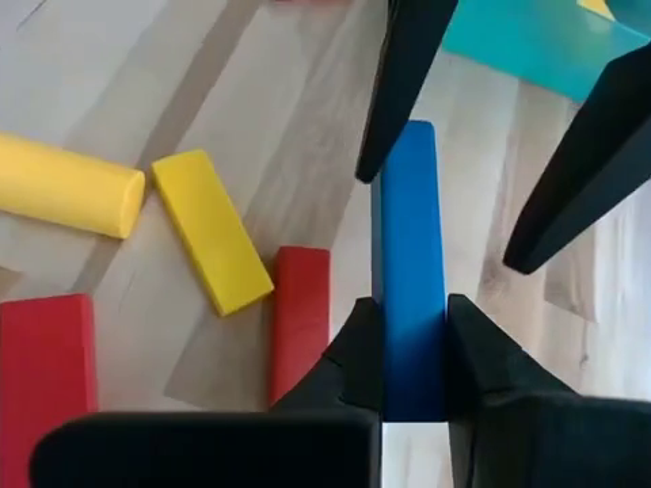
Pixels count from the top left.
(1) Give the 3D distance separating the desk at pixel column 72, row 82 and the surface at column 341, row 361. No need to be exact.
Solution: 0.21 metres.
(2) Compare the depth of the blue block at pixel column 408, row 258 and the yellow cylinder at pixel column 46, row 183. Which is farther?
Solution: The yellow cylinder.
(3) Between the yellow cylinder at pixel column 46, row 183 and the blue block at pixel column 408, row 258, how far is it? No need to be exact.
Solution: 0.15 metres.
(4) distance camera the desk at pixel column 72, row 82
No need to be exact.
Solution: 0.22 metres.
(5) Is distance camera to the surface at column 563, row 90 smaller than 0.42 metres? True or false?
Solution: True.
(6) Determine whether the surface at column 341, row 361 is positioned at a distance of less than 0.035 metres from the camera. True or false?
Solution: False.
